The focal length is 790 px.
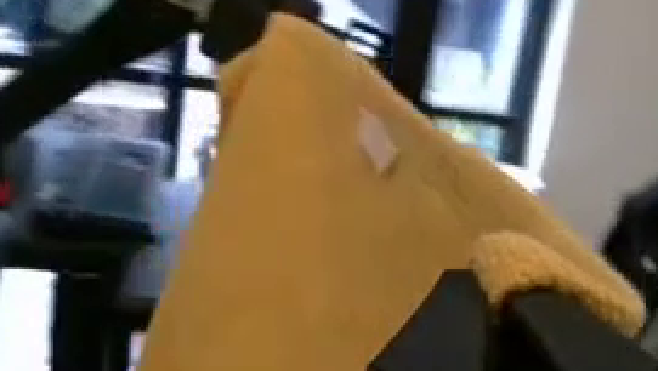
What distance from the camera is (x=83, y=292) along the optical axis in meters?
0.900

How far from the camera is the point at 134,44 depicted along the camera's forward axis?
0.593m

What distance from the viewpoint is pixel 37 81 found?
0.630m

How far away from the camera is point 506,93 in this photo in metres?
2.966

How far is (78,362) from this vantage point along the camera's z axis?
91.5cm

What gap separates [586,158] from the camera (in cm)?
278.1
